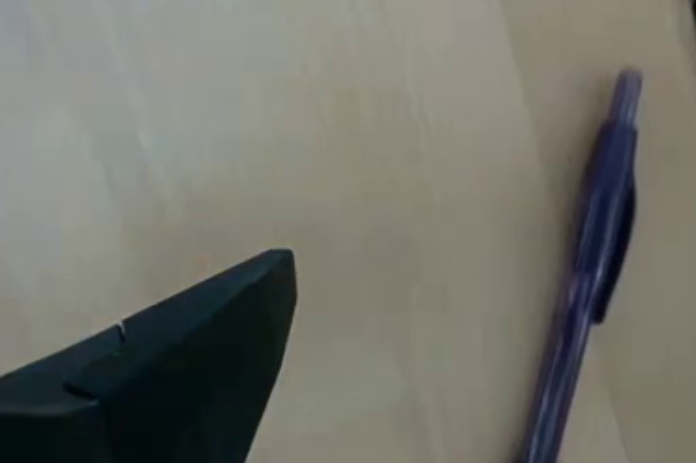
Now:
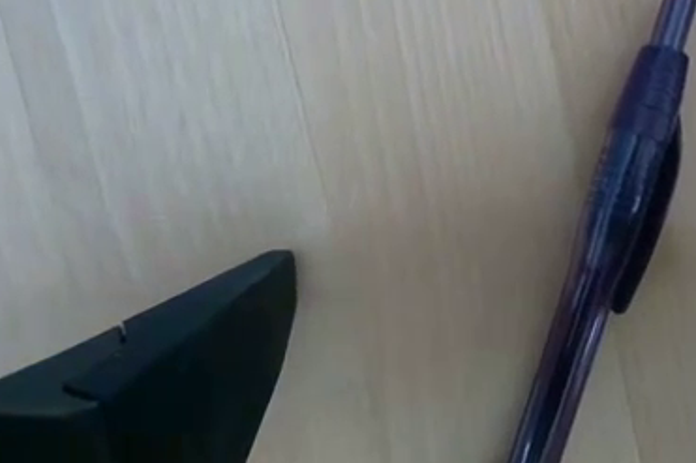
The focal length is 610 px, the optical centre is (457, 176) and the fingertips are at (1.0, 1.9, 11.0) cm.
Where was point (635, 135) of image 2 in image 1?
[602, 188]
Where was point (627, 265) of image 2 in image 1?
[603, 285]
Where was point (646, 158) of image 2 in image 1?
[608, 202]
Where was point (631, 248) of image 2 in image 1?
[599, 269]
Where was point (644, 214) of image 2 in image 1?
[608, 243]
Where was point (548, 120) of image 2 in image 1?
[525, 154]
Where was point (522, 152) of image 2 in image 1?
[506, 182]
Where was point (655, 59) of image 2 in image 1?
[614, 130]
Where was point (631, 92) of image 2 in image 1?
[596, 156]
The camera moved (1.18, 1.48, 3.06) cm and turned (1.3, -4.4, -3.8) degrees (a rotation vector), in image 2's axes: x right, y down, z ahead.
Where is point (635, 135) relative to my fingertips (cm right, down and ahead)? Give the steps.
Match in image 1: (602, 188)
Lens distortion: small
Corrected for the turn = (602, 188) rotated by (-1.3, 4.4, 3.8) degrees = (651, 214)
Parallax in y = 214 - 135 = 79 px
Pixels from centre = 214 - 176 = 38 px
Depth = (focal length * move down - pixels from centre * move ahead) / parallax = (610 * 1.48 - 38 * 3.06) / 79 = (902.8 - 116.28) / 79 = 786.52 / 79 = 10.0 cm
Right of the camera = (x - centre x) * depth / focal length = (635 - 457) * 10.0 / 610 = 2.9 cm
Down from the camera = (y - centre y) * depth / focal length = (135 - 176) * 10.0 / 610 = -0.7 cm
Offset = (right, down, depth) - fingertips = (2.9, -0.7, 10.0) - (1.0, 1.9, 11.0) = (1.9, -2.6, -1.0) cm
Between the fingers? no
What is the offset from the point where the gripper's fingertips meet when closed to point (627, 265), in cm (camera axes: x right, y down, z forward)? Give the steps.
Match in image 1: (603, 285)
Lens distortion: small
Corrected for the turn = (603, 285) rotated by (-1.3, 4.4, 3.8) degrees = (646, 313)
Parallax in y = 313 - 265 = 48 px
Pixels from centre = 313 - 176 = 137 px
Depth = (focal length * move down - pixels from centre * move ahead) / parallax = (610 * 1.48 - 137 * 3.06) / 48 = (902.8 - 419.22) / 48 = 483.58 / 48 = 10.1 cm
Right of the camera = (x - centre x) * depth / focal length = (627 - 457) * 10.1 / 610 = 2.8 cm
Down from the camera = (y - centre y) * depth / focal length = (265 - 176) * 10.1 / 610 = 1.5 cm
Offset = (right, down, depth) - fingertips = (2.8, 1.5, 10.1) - (1.0, 1.9, 11.0) = (1.8, -0.4, -0.9) cm
Between the fingers? yes
